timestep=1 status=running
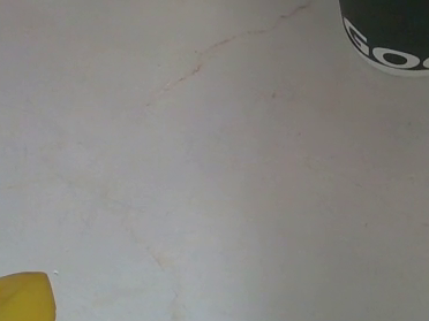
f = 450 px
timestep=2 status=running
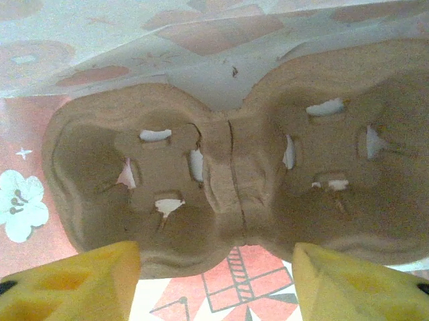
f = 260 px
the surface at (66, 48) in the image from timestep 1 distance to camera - 259 mm
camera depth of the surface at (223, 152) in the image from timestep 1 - 218 mm
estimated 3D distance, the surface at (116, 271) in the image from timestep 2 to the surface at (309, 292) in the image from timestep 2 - 58 mm
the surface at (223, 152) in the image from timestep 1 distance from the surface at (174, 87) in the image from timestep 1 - 45 mm
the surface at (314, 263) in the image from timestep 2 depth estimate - 76 mm
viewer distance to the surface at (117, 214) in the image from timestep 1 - 225 mm
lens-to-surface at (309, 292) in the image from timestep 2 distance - 80 mm
